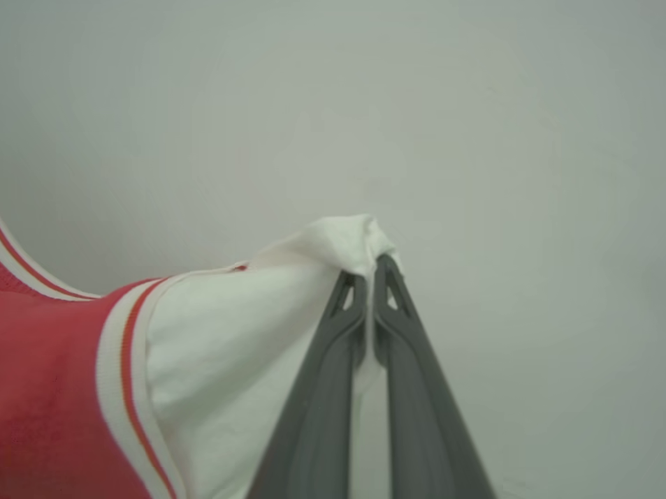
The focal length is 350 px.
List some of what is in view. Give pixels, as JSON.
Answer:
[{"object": "garment", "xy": [12, 375]}]

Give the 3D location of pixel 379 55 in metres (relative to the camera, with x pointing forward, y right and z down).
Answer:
(0.318, 0.044, -0.185)

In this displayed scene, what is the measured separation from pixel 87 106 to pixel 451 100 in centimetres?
37.2

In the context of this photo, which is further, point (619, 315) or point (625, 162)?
point (619, 315)

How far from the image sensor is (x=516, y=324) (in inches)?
14.58

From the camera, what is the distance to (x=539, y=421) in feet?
1.310

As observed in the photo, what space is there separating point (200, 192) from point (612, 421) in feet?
1.850

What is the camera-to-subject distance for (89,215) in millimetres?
403

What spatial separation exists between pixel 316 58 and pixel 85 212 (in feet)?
1.004

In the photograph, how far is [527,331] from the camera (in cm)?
37.1

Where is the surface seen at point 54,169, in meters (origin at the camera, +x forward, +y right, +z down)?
(0.393, -0.305, -0.088)

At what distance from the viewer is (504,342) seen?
14.82 inches

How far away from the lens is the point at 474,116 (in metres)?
0.321

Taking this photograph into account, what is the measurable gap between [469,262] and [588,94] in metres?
0.190

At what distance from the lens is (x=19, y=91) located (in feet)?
1.228

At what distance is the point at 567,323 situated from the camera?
0.365m

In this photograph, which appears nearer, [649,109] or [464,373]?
[649,109]

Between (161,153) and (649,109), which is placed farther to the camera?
(161,153)
